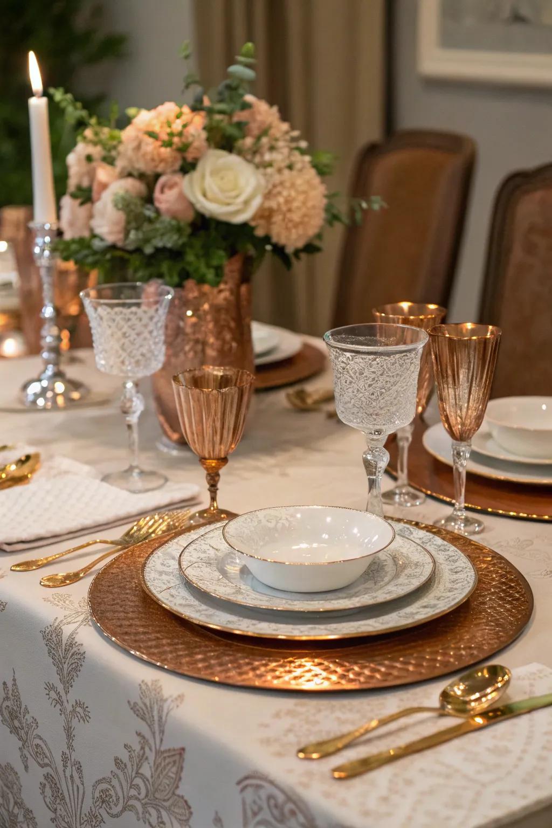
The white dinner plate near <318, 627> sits 1.2 m from the camera.
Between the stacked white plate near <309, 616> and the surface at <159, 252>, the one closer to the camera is the stacked white plate near <309, 616>.
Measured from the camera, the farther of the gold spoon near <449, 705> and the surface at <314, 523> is the surface at <314, 523>.
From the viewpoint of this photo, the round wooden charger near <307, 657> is 1.2 m away.
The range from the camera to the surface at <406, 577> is 1.3 m.
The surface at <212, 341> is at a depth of 1.7 m.
